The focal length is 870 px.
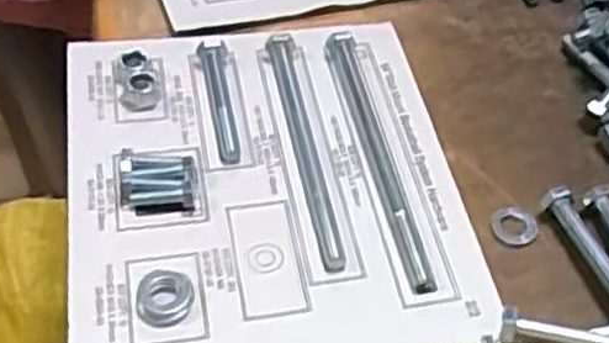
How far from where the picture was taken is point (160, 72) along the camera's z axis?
1.610ft

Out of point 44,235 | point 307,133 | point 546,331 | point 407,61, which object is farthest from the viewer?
point 44,235

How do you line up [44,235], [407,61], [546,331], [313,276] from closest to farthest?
[546,331]
[313,276]
[407,61]
[44,235]

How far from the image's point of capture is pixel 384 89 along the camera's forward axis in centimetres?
49.7

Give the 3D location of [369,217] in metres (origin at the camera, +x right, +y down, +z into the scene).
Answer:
(0.032, 0.023, 0.434)

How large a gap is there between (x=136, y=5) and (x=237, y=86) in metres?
0.118

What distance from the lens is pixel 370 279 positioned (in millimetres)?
409

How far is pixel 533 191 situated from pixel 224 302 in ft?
0.573

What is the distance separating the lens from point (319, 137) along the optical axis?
1.531 feet

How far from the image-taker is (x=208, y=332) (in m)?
0.388

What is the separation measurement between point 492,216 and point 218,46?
7.38 inches

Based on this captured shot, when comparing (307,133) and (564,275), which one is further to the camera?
(307,133)

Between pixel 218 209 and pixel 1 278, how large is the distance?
0.454m

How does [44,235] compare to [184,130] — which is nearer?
[184,130]

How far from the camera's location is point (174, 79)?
0.494 meters

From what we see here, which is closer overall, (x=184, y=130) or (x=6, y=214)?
(x=184, y=130)

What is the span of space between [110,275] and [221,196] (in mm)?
67

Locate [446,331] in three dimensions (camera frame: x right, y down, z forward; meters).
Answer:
(0.064, 0.072, 0.389)

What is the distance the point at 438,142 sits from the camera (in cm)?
47.2

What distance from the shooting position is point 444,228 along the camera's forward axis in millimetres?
428

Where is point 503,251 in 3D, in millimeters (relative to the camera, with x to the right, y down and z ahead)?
(98, 39, 427)

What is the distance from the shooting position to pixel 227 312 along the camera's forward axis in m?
0.395

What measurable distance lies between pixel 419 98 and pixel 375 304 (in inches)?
5.73
